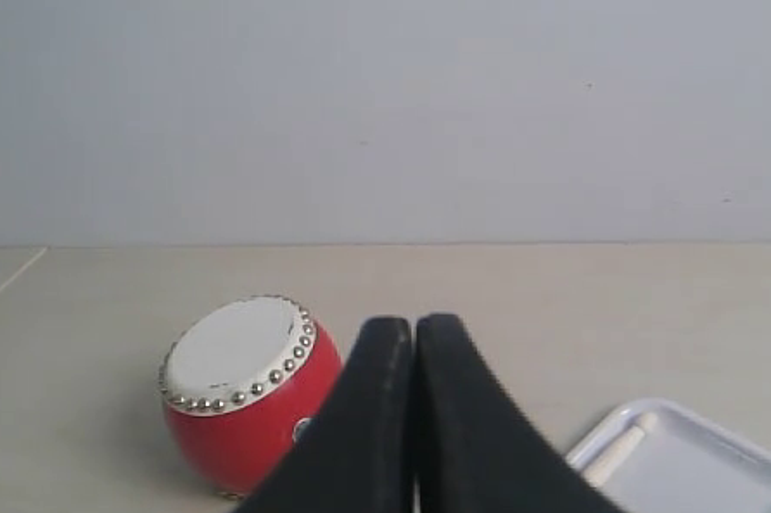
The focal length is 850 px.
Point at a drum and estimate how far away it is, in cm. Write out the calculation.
Position in the image: (248, 375)
Edges: (180, 448), (311, 318)
Size in pixels = sqrt((311 - 180)^2 + (448 - 318)^2) = 185 px
True size: about 13.0 cm
Distance = focal length * true size / size in pixels = 850 * 13.0 / 185 = 59.7 cm
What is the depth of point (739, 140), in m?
0.681
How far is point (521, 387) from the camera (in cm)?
66.0
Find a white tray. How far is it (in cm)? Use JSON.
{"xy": [700, 486], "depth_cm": 54.1}
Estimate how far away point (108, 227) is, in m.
1.048
